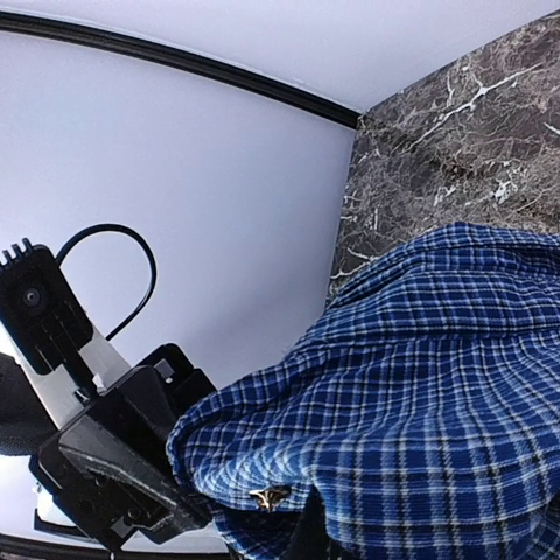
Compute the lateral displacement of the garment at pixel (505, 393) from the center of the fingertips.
Close to 0.042 m to the right.
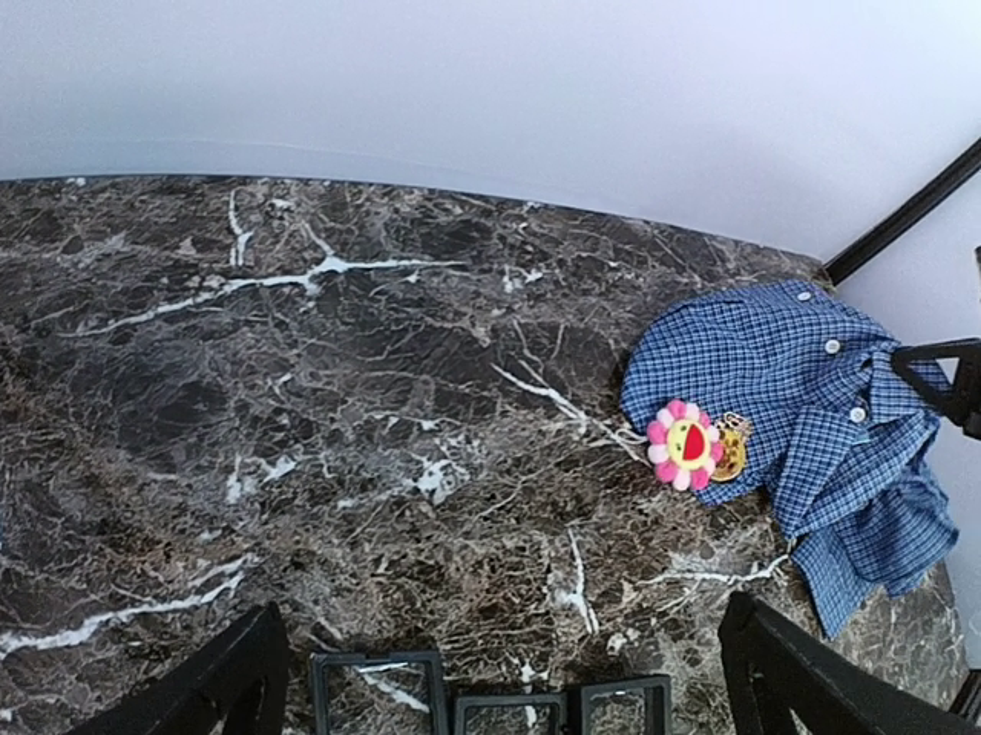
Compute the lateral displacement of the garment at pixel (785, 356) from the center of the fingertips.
Close to 0.236 m to the right.
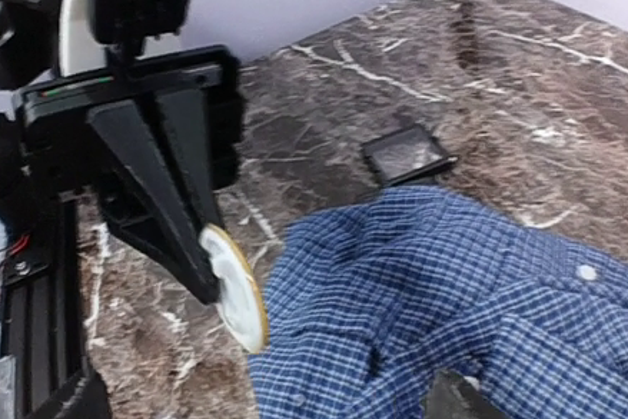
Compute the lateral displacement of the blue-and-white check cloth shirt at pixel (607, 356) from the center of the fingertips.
Close to 0.163 m to the right.
